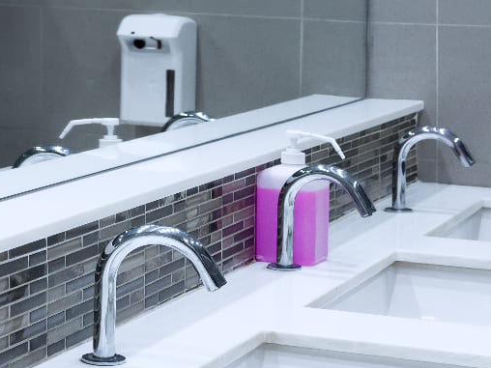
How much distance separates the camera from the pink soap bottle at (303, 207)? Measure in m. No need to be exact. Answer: 3.02m
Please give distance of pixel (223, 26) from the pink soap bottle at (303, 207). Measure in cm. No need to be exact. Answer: 38cm
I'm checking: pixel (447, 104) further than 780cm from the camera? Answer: Nope
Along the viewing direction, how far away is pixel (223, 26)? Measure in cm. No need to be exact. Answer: 326cm
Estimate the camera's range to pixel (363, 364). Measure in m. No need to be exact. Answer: 2.67m
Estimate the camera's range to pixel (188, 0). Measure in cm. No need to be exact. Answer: 320cm
